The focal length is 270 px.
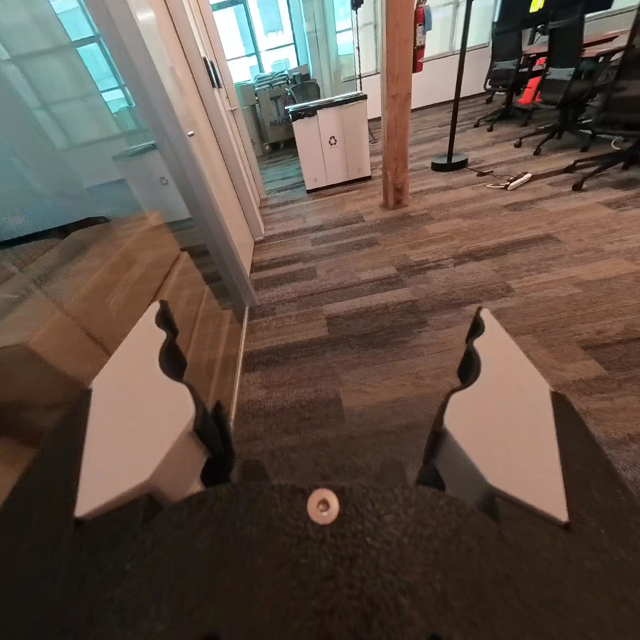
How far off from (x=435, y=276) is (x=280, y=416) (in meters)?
1.203

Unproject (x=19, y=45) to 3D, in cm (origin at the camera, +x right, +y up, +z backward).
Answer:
(-98.3, 89.7, -87.9)

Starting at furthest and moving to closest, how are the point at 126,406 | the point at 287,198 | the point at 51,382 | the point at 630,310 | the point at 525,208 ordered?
the point at 287,198 → the point at 525,208 → the point at 630,310 → the point at 51,382 → the point at 126,406

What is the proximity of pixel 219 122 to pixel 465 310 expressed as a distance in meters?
2.019

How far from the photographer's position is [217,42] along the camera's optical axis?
2.436m

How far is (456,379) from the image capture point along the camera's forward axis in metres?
1.105

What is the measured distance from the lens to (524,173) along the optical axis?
236.2 centimetres

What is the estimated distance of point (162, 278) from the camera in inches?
38.02

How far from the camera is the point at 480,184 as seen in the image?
2.469 meters

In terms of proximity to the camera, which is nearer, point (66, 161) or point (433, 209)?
point (66, 161)

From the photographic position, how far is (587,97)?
2.369 m

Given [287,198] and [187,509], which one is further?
[287,198]

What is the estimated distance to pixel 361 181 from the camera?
122.77 inches

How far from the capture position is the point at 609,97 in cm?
180.8

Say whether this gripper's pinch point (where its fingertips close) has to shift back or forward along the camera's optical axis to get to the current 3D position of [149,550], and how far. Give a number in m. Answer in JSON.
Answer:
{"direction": "back", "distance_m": 0.108}

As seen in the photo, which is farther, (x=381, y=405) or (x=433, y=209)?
(x=433, y=209)

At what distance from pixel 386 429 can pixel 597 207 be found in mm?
2203

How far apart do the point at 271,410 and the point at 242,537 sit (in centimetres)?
118.3

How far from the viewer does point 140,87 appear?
995 mm

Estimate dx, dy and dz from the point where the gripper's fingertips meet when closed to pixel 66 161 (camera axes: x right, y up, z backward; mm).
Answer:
(-1153, 708, -1070)

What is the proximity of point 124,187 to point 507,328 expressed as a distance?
1937 mm

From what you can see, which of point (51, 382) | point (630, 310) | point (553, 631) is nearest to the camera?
point (553, 631)

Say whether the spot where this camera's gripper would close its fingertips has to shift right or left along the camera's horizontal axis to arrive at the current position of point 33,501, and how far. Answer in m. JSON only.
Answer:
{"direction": "left", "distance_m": 0.057}

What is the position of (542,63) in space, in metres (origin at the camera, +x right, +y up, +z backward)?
(2.807, 3.232, -3.388)

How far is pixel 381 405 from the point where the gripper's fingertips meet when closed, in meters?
1.028

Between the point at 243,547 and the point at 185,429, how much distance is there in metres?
0.032

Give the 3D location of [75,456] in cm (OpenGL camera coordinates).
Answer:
(-5.5, -3.1, -6.1)
